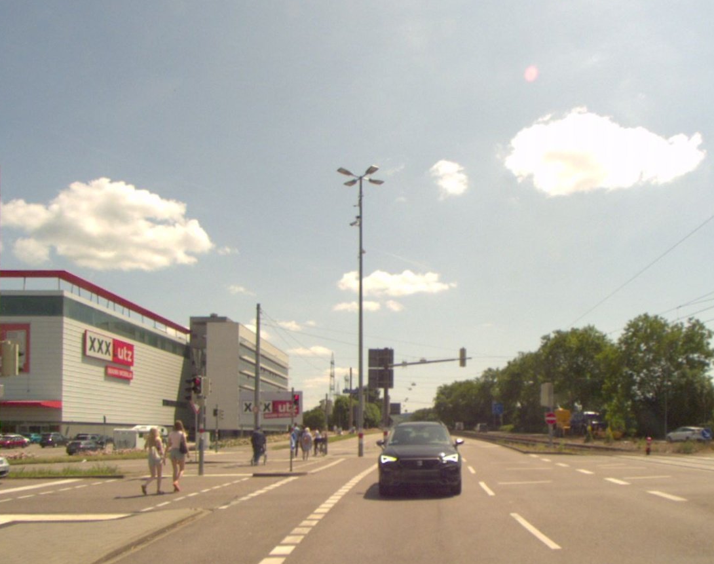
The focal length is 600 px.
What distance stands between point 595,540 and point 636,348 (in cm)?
6628

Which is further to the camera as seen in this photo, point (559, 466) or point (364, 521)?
point (559, 466)

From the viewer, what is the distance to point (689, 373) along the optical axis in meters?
58.4

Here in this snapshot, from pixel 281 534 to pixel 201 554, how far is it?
5.05ft

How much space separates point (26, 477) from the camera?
18.5 meters

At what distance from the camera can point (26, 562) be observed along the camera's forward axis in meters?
7.11

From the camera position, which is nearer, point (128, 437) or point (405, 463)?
point (405, 463)

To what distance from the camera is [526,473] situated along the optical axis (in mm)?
16800

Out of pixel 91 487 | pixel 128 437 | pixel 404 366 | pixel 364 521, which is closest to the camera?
pixel 364 521

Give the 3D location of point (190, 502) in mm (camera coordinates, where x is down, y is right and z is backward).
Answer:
(4871, -3714, -12882)

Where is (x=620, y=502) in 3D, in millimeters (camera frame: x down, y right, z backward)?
(4121, 5091, -10500)

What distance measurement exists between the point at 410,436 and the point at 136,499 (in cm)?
688

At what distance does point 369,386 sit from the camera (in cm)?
3613

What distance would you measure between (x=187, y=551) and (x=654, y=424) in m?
67.5

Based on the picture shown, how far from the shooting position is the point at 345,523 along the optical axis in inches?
378

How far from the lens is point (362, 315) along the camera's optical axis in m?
30.5

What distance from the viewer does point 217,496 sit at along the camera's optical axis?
13733 millimetres

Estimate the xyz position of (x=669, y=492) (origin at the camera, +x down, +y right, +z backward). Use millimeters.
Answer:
(4325, 6659, -11560)

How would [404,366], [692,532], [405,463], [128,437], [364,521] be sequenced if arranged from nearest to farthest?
1. [692,532]
2. [364,521]
3. [405,463]
4. [404,366]
5. [128,437]

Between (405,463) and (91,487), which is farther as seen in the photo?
(91,487)

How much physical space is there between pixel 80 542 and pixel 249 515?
3341 millimetres

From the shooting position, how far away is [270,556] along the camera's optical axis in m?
7.20

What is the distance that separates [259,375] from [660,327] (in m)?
44.8
